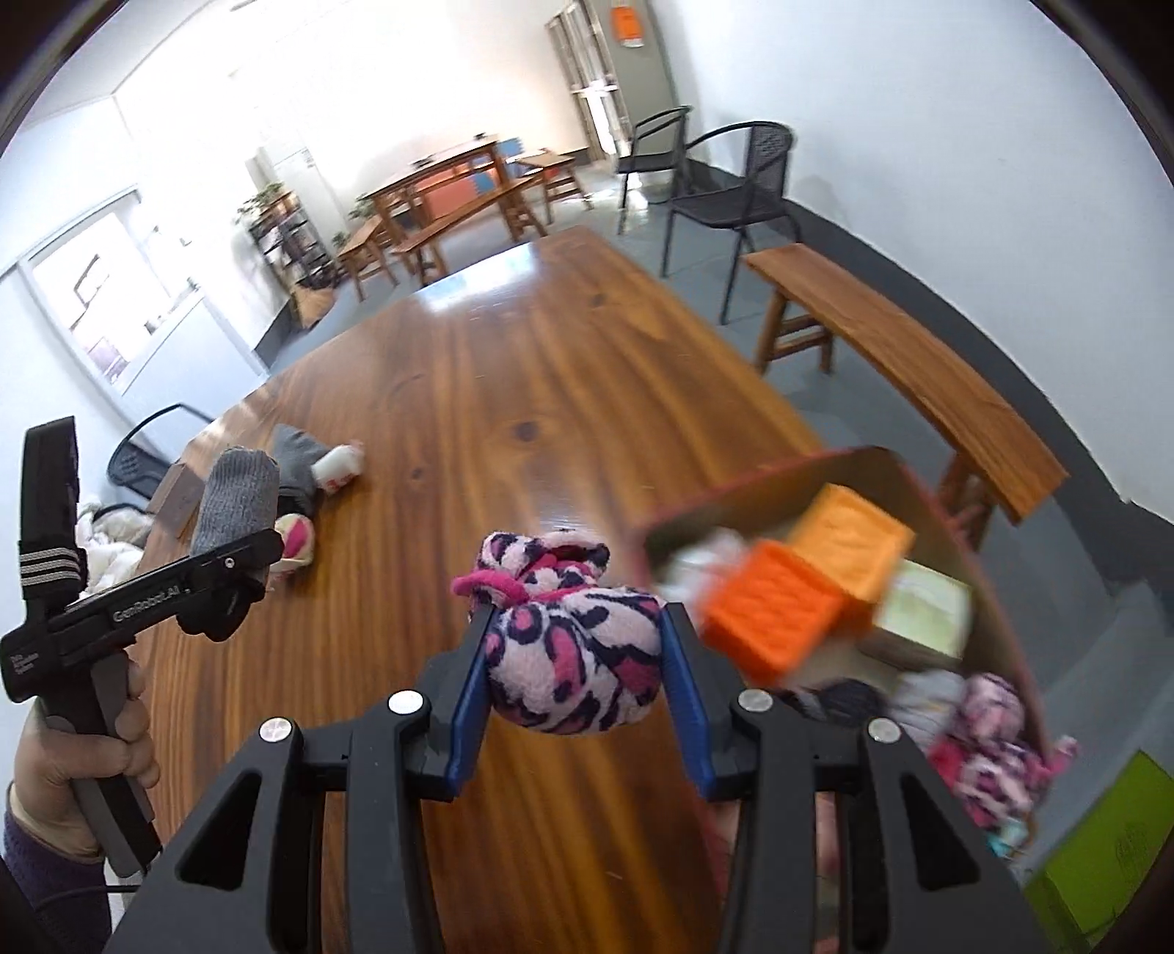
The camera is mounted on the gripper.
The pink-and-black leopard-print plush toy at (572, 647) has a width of 4 centimeters.
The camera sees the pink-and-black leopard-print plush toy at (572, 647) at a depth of 10 centimeters.
